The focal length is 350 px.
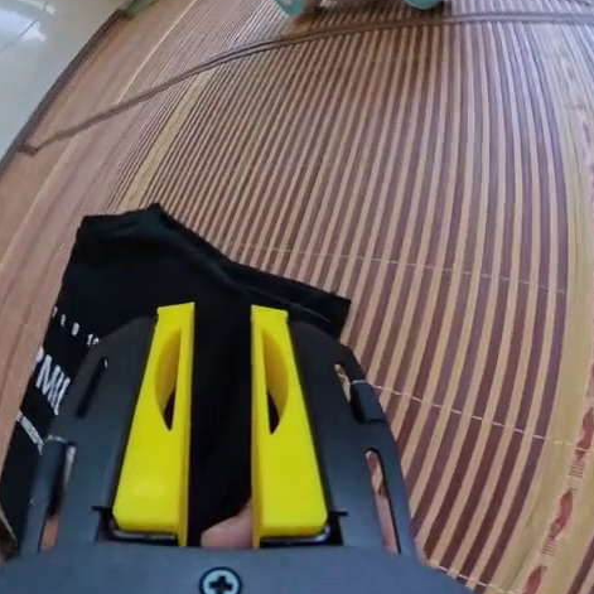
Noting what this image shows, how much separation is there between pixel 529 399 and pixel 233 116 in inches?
16.61

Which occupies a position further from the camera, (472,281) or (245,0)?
(245,0)

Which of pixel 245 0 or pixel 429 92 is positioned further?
pixel 245 0

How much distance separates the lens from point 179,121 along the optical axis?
0.468 m

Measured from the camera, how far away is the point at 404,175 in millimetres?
275

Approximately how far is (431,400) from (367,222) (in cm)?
13.9

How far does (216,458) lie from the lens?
221 millimetres

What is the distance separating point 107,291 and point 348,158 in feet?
0.902

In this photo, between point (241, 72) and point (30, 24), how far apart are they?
4.156ft

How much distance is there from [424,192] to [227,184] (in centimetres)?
20.0

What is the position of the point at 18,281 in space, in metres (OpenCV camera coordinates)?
(-0.536, -0.036, 0.541)

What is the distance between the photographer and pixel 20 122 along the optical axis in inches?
37.07

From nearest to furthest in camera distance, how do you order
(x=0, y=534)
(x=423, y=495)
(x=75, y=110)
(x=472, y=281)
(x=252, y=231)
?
(x=423, y=495) → (x=472, y=281) → (x=252, y=231) → (x=0, y=534) → (x=75, y=110)

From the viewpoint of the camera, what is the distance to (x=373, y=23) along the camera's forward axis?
389mm

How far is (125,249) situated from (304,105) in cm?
25.1

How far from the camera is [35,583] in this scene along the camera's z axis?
3.2 centimetres

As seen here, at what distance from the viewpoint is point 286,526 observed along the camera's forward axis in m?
0.058

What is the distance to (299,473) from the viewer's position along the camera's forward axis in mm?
67

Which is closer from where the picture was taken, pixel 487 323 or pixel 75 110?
pixel 487 323

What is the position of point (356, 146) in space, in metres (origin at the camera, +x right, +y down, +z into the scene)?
(0.058, -0.135, 0.309)

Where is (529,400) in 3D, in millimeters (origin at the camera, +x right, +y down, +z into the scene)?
(135, 56, 177)

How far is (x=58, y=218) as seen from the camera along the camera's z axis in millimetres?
552

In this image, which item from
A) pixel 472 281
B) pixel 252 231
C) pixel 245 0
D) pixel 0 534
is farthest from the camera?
pixel 245 0
